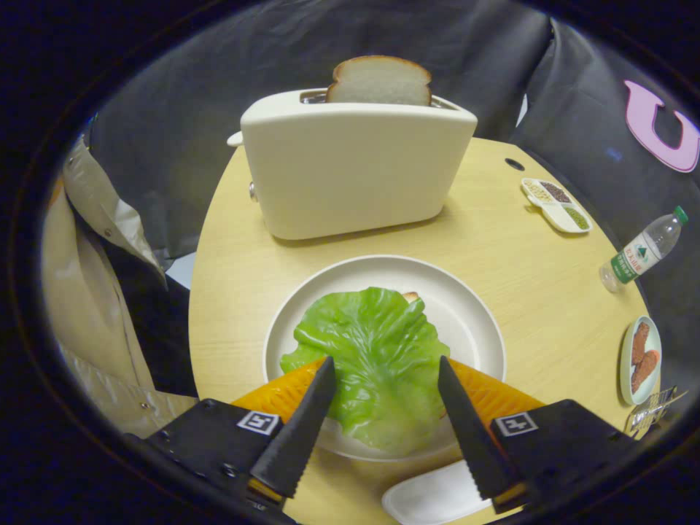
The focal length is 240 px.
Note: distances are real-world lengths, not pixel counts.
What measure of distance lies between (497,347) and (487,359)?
17mm

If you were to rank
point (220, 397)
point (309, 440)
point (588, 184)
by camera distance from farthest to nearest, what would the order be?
point (588, 184) > point (220, 397) > point (309, 440)

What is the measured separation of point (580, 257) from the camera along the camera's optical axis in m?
0.26

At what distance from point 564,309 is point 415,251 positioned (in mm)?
222

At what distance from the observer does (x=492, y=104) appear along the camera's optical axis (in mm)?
486

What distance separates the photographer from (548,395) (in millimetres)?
150

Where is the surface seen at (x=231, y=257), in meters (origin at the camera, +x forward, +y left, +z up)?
(0.260, 0.142, 0.009)

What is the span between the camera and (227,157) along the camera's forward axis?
2.083 ft

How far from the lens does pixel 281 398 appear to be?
0.09 m

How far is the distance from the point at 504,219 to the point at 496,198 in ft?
0.18

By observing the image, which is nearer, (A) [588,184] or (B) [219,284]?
(B) [219,284]

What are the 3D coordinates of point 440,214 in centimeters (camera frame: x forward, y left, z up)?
(29.9, -11.9, 7.5)

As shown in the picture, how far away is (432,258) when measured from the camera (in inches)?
10.23

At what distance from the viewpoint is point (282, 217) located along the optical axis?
0.23 m

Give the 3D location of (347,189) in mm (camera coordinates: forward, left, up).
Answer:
(209, 4, 75)

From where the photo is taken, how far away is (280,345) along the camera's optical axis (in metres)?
0.18

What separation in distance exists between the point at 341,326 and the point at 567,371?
0.894ft

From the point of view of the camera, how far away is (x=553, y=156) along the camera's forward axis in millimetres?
458

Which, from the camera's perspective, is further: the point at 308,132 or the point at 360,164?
the point at 360,164

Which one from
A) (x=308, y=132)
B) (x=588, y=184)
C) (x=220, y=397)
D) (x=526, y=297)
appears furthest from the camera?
(x=588, y=184)

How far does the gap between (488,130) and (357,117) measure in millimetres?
718

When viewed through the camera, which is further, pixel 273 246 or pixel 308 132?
pixel 273 246
